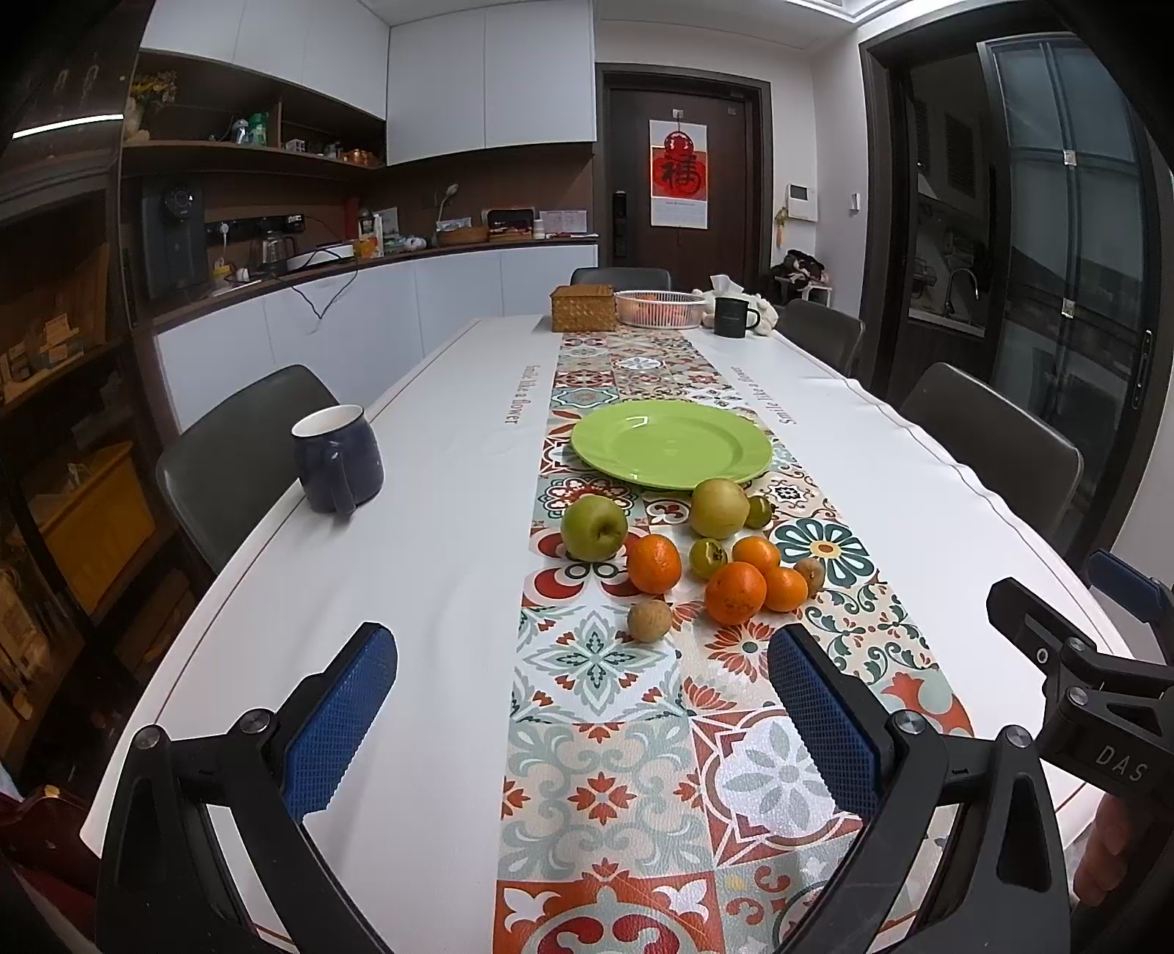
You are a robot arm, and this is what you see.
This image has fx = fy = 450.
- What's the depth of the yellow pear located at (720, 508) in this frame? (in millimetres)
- Roughly 334 millimetres from the viewpoint.
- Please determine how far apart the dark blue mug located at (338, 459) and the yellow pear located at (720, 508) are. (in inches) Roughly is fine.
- Close to 13 inches.
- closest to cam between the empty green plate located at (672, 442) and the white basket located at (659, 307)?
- The empty green plate is the nearer one.
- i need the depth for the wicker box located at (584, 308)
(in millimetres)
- The wicker box located at (584, 308) sits about 1027 millimetres away.
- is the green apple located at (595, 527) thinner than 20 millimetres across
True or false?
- False.
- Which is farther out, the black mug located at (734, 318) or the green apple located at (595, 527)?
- The black mug lies farther out.
